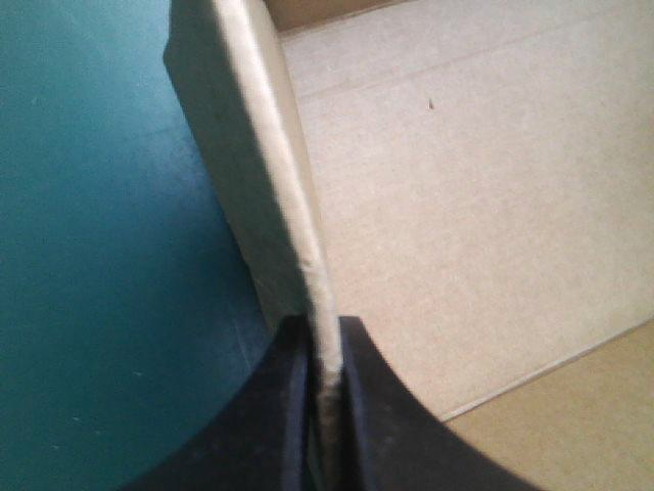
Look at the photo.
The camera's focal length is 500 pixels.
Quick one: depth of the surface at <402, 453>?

2.6 in.

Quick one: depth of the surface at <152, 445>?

8.5 in.

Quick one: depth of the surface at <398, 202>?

8.3 in.

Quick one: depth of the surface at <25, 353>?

7.9 in.

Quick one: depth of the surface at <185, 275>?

8.3 in.

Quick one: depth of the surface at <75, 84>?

7.8 in.

